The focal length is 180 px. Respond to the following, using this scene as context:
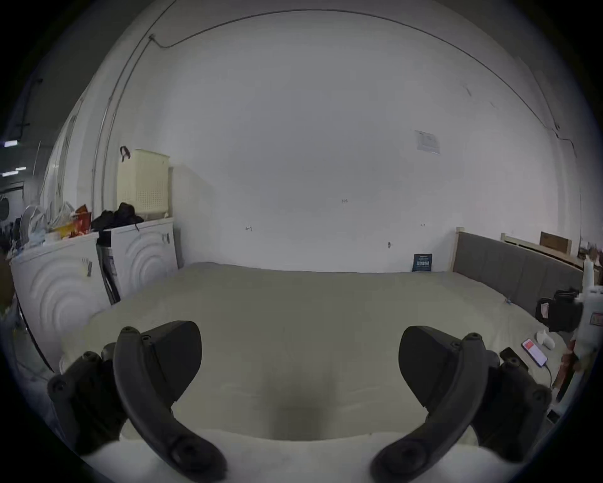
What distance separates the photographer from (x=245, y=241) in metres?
1.207

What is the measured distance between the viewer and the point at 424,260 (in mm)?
1138

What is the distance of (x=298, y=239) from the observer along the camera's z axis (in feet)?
3.858

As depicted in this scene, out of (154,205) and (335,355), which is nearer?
(335,355)

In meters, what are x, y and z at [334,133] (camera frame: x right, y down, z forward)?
(0.214, -0.721, 1.024)

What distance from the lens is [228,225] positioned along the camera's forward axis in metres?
1.195

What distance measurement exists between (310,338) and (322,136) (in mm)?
1132

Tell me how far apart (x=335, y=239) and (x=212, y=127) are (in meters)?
1.242

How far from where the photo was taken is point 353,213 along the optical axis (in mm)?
1122

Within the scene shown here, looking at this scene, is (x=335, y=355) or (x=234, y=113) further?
(x=234, y=113)

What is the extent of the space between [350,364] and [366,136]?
4.098ft

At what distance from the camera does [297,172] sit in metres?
1.096

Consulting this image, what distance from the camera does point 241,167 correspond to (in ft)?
3.642

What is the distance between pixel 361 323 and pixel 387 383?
0.893 feet

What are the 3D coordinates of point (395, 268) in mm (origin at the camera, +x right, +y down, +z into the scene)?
(674, 186, 1168)

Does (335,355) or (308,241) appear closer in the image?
(335,355)

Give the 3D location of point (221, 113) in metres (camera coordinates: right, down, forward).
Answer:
(-0.603, -0.968, 1.027)

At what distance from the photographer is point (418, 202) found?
42.22 inches

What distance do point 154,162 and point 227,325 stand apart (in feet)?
4.001

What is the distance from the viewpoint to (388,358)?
399 mm

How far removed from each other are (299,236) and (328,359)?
84.0 cm
